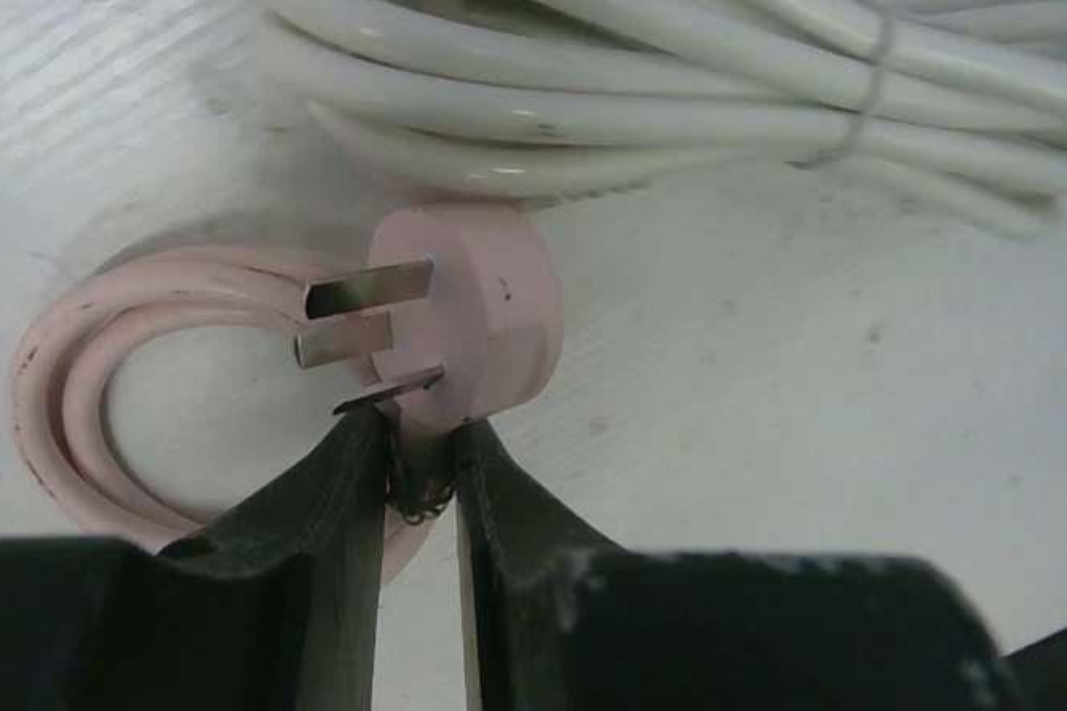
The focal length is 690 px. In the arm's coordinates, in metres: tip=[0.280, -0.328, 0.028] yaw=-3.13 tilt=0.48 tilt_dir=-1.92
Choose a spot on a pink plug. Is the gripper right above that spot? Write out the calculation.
Pink plug: pixel (473, 318)
Where the gripper would land: (421, 414)
Offset right in the picture: about 0.006 m
Offset up in the picture: about 0.032 m
Picture right, in the arm's axes = (cos(yaw), sin(yaw)) = (cos(-3.13), sin(-3.13)) = (-1.000, -0.012)
Picture up, in the arm's axes = (-sin(yaw), cos(yaw)) = (0.012, -1.000)
Move = offset right * picture right + offset up * picture up = 0.006 * (-1.000, -0.012) + 0.032 * (0.012, -1.000) = (-0.006, -0.032) m
New position = tip + move = (0.280, -0.328) + (-0.006, -0.032) = (0.274, -0.360) m
Length of the move = sqrt((-0.006)^2 + (-0.032)^2) = 0.033 m
Lined up (within 0.02 m)? 0.033 >= 0.02, so no
